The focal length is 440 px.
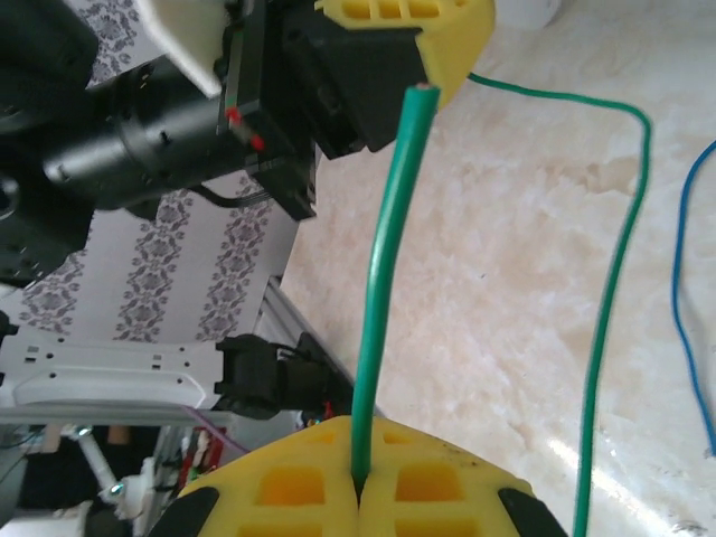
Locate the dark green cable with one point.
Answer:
[380,270]

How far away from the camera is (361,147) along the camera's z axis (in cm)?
19.6

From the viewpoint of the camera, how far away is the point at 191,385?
1.478 feet

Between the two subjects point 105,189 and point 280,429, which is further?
point 280,429

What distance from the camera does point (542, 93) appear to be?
0.361m

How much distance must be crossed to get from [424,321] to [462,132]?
192 millimetres

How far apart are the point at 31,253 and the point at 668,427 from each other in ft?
1.141

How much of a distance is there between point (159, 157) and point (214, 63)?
5.2 centimetres

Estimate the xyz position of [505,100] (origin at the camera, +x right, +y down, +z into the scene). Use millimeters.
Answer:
(133, -157, 396)

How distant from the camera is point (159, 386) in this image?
439 mm

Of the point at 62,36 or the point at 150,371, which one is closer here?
the point at 62,36

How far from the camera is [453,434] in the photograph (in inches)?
14.59

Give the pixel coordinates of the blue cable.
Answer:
(676, 281)

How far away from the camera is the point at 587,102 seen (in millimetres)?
323

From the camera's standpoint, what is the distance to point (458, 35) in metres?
0.153

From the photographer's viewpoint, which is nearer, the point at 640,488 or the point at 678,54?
the point at 640,488

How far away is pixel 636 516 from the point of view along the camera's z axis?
24.5 centimetres

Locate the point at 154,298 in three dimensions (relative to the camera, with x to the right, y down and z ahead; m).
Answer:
(-0.347, 0.042, 0.748)

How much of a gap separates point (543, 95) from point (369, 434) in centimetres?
36.8
